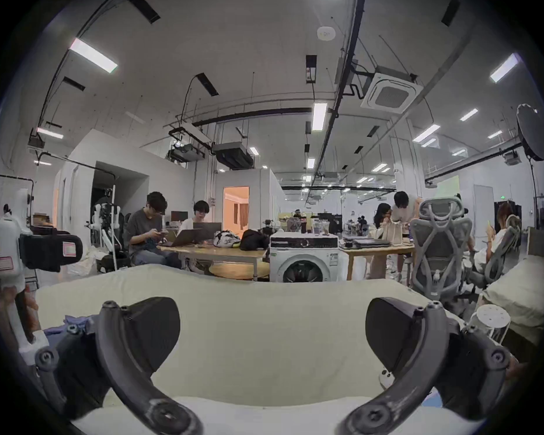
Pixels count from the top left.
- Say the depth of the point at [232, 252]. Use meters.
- 1.275 m
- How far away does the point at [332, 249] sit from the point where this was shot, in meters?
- 1.315 m
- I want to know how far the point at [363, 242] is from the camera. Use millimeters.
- 1353 mm
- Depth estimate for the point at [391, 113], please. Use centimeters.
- 459.6 cm
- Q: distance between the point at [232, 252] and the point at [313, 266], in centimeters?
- 70.3 cm
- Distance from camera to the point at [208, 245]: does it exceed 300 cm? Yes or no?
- no
